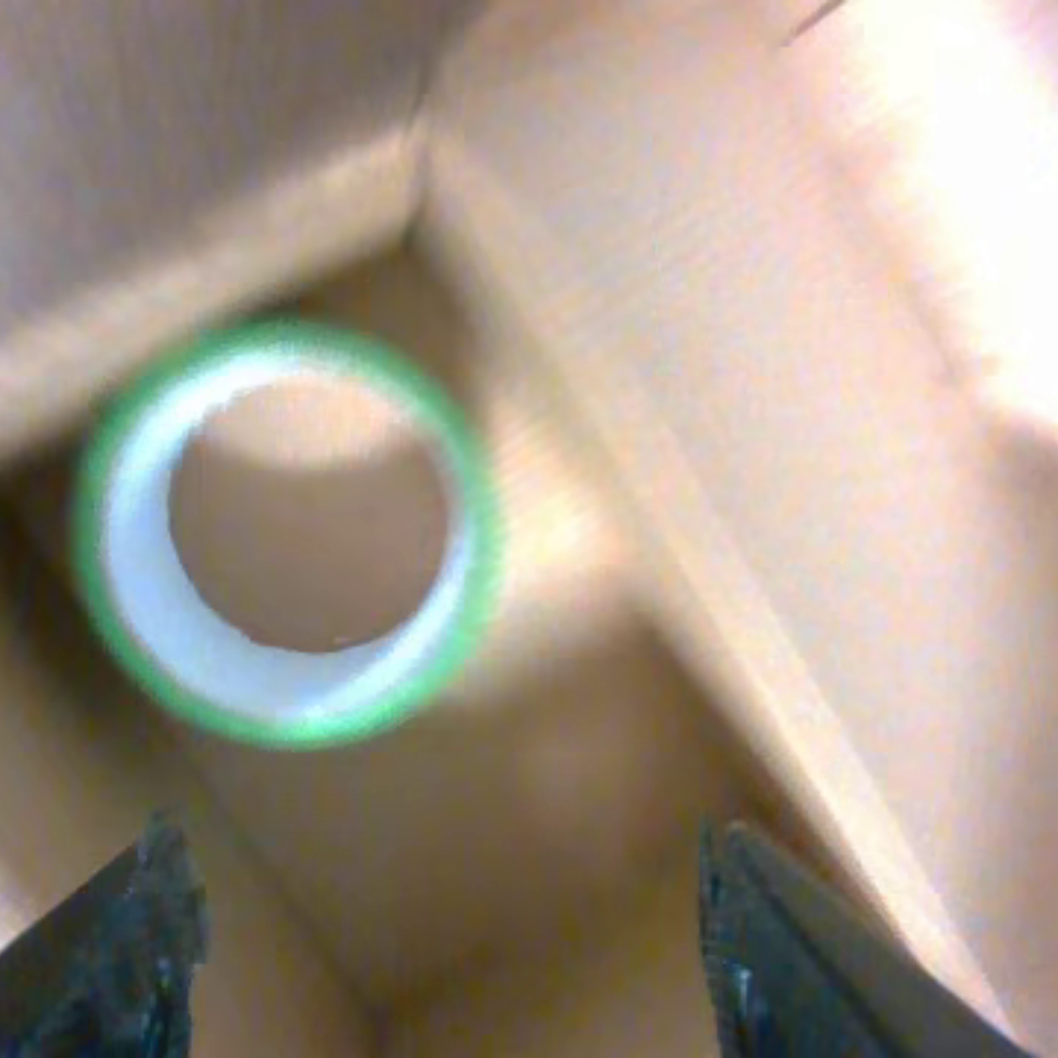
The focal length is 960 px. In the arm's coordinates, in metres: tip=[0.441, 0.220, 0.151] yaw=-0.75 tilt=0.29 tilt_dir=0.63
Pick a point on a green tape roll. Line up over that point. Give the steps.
Green tape roll: at (271, 695)
Going straight down, the gripper lands at: (423, 576)
Offset right in the image: about -0.036 m
Offset up in the image: about -0.023 m
Image right, in the arm's axes = (cos(yaw), sin(yaw)) = (cos(-0.75), sin(-0.75)) = (0.732, -0.682)
Image up, in the arm's axes = (-sin(yaw), cos(yaw)) = (0.682, 0.732)
Move = offset right * image right + offset up * image up = -0.036 * (0.732, -0.682) + (-0.023) * (0.682, 0.732) = (-0.042, 0.008) m
Target = tip + move = (0.441, 0.220) + (-0.042, 0.008) = (0.399, 0.228) m
Length of the move = sqrt((-0.042)^2 + 0.008^2) = 0.043 m
Lined up before moving (within 0.02 m)? 0.043 >= 0.02, so no
